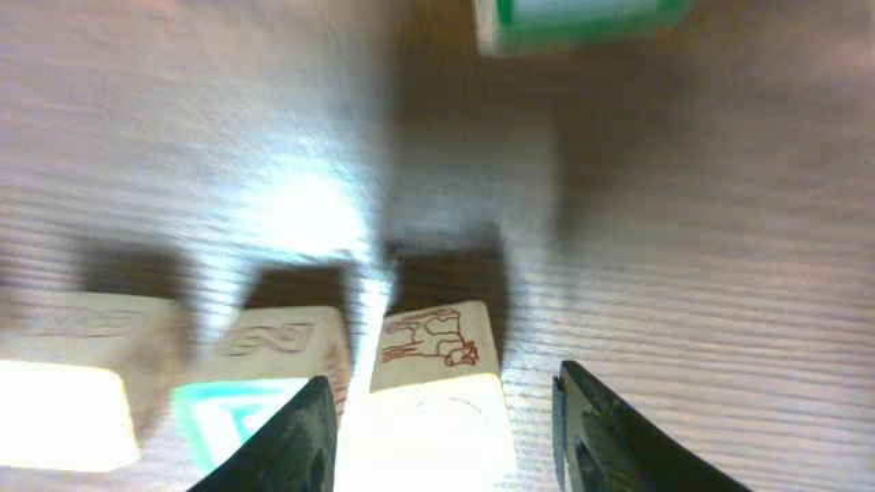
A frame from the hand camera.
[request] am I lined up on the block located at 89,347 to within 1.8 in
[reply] no
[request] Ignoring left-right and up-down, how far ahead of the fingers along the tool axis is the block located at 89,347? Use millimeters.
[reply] around 10 mm
